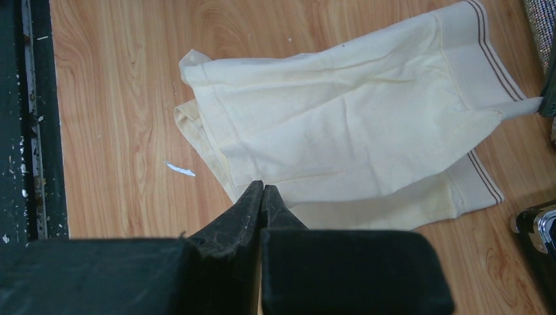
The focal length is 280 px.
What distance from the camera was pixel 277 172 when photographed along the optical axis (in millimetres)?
205

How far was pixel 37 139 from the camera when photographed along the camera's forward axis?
27.6cm

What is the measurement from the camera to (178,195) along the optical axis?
0.254 meters

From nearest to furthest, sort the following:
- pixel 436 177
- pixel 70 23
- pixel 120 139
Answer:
pixel 436 177
pixel 120 139
pixel 70 23

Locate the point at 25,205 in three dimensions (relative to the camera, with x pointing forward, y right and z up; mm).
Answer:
(261, -235, -46)

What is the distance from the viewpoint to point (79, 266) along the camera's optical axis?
3.2 cm

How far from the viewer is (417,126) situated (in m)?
0.197

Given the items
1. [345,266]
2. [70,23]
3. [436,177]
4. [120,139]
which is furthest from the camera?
[70,23]

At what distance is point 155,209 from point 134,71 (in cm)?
13.7

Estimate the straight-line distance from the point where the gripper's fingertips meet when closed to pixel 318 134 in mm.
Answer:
74

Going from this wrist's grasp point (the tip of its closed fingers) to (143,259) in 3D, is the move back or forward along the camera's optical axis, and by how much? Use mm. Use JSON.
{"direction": "back", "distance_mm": 117}

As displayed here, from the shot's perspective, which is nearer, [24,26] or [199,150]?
[199,150]

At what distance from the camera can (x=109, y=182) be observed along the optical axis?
260 mm

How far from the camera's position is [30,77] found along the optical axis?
0.287 metres

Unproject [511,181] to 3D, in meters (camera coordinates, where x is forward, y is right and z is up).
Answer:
(0.239, 0.203, -0.022)

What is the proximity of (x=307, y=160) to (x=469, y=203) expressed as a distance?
151 millimetres

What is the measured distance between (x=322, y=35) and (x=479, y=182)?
0.193 metres

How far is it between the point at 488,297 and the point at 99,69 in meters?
0.405

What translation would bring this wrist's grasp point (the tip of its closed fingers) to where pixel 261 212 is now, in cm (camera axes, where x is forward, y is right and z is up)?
(-4.9, 0.1, -0.2)

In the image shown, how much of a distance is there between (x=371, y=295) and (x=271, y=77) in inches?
7.68

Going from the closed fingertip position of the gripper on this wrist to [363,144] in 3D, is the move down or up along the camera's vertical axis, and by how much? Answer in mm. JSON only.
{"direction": "up", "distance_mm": 26}

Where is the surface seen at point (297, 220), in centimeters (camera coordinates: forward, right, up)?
(9.3, 0.7, -2.1)

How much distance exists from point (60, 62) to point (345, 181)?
301 millimetres

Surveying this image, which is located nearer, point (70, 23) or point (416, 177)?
point (416, 177)

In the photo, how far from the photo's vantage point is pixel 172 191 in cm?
25.5

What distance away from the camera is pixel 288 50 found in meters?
0.270
